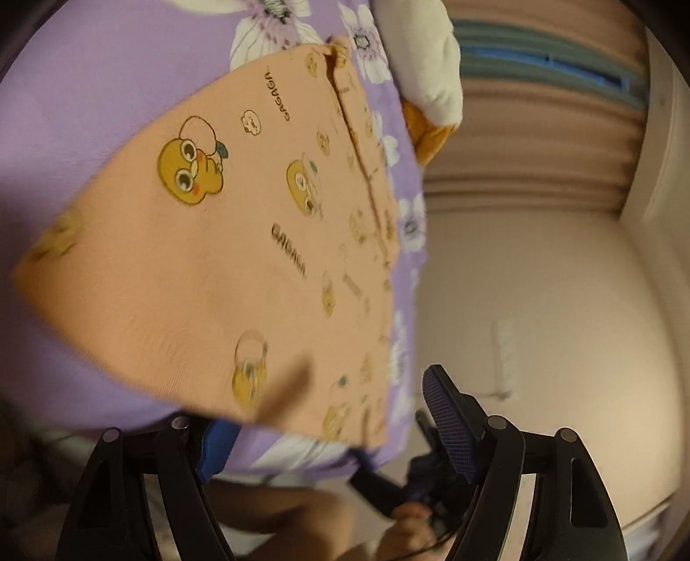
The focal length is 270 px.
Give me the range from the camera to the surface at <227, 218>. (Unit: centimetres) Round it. 9
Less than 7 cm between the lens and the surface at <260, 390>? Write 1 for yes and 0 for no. 0
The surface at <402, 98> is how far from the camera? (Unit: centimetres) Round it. 60
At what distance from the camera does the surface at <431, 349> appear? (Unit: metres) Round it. 1.24
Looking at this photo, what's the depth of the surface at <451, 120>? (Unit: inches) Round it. 23
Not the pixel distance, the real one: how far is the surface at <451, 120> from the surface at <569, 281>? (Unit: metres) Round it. 1.25
